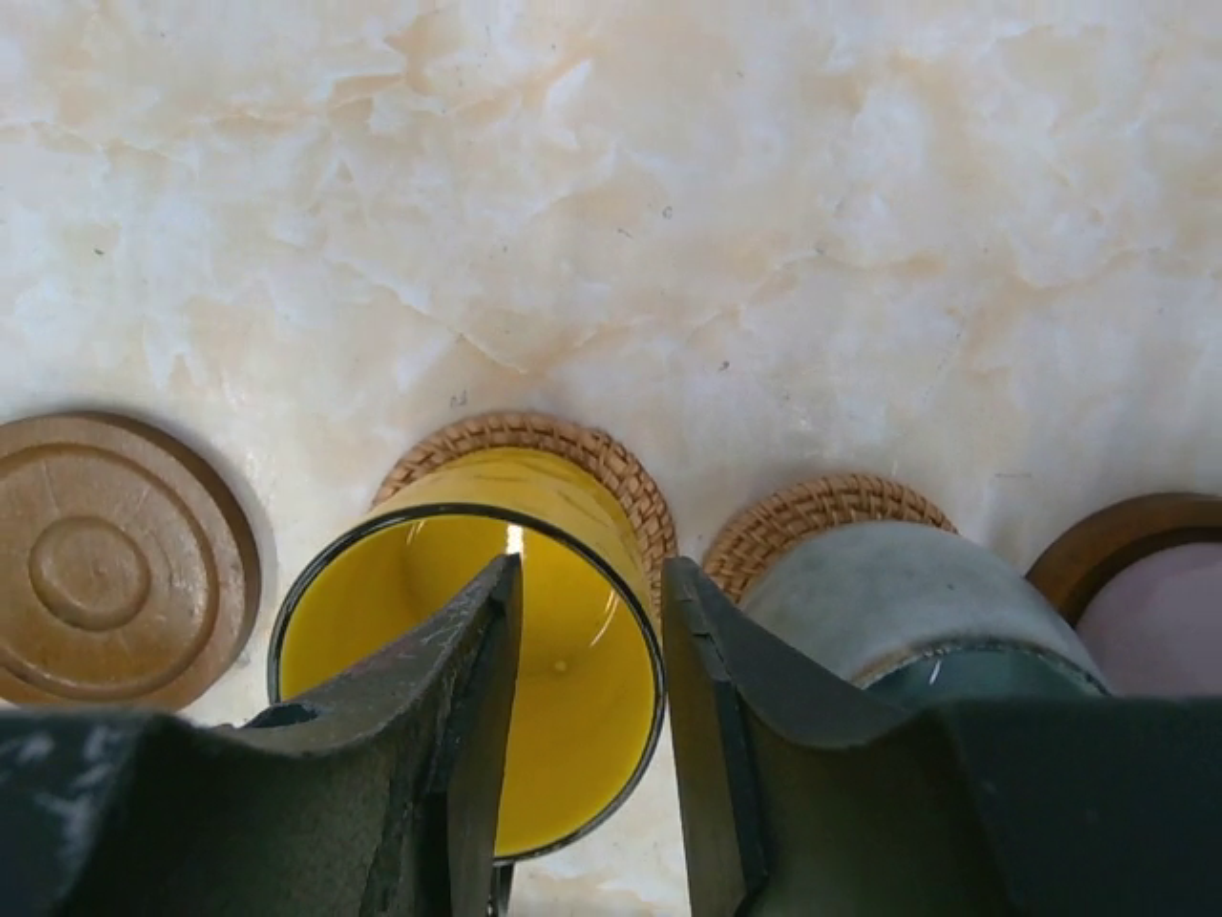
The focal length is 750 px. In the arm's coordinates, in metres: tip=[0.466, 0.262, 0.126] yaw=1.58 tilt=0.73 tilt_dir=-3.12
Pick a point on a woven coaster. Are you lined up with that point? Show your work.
Woven coaster: at (545, 444)
Spot straight below the gripper: (593, 548)
Gap right in the picture ≈ -0.019 m
Gap up in the picture ≈ 0.013 m
Picture right, in the arm's axes = (cos(yaw), sin(yaw)) = (cos(1.58), sin(1.58)) = (-0.009, 1.000)
Picture up, in the arm's axes = (-sin(yaw), cos(yaw)) = (-1.000, -0.009)
Move = gap right · picture right + gap up · picture up = -0.019 · (-0.009, 1.000) + 0.013 · (-1.000, -0.009) = (-0.013, -0.019) m
Target = tip + move = (0.466, 0.262) + (-0.013, -0.019) = (0.453, 0.243) m
Length of the move = √((-0.013)² + (-0.019)²) = 0.023 m
Lined up (within 0.02 m)? 0.023 ≥ 0.02, so no
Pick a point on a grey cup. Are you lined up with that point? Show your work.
Grey cup: at (898, 593)
Spot straight below the gripper: (593, 548)
Gap right in the picture ≈ 0.072 m
Gap up in the picture ≈ -0.014 m
Picture right, in the arm's axes = (cos(yaw), sin(yaw)) = (cos(1.58), sin(1.58)) = (-0.009, 1.000)
Picture up, in the arm's axes = (-sin(yaw), cos(yaw)) = (-1.000, -0.009)
Move = gap right · picture right + gap up · picture up = 0.072 · (-0.009, 1.000) + (-0.014) · (-1.000, -0.009) = (0.013, 0.072) m
Target = tip + move = (0.466, 0.262) + (0.013, 0.072) = (0.479, 0.334) m
Length of the move = √(0.013² + 0.072²) = 0.073 m
Lined up (within 0.02 m)? 0.073 ≥ 0.02, so no
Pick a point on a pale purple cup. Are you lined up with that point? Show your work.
Pale purple cup: at (1156, 612)
Spot straight below the gripper: (593, 548)
Gap right in the picture ≈ 0.169 m
Gap up in the picture ≈ -0.034 m
Picture right, in the arm's axes = (cos(yaw), sin(yaw)) = (cos(1.58), sin(1.58)) = (-0.009, 1.000)
Picture up, in the arm's axes = (-sin(yaw), cos(yaw)) = (-1.000, -0.009)
Move = gap right · picture right + gap up · picture up = 0.169 · (-0.009, 1.000) + (-0.034) · (-1.000, -0.009) = (0.032, 0.169) m
Target = tip + move = (0.466, 0.262) + (0.032, 0.169) = (0.498, 0.431) m
Length of the move = √(0.032² + 0.169²) = 0.172 m
Lined up (within 0.02 m)? 0.172 ≥ 0.02, so no
